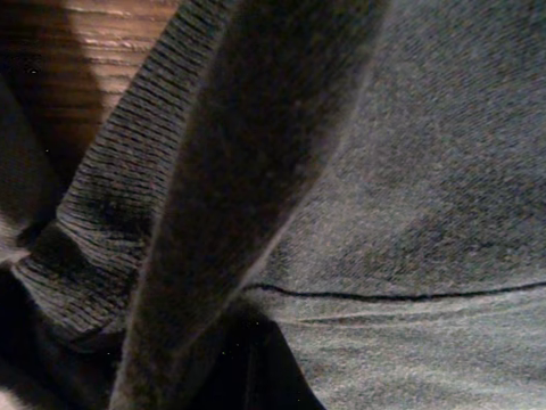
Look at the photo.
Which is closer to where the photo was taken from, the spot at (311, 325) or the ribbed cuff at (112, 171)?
ribbed cuff at (112, 171)

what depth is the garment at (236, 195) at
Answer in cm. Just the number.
7.0

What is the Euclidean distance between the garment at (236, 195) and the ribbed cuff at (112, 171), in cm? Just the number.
2.3

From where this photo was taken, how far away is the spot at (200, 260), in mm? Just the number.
73

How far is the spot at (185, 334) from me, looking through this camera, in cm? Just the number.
7.5

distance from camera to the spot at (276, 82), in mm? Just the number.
61

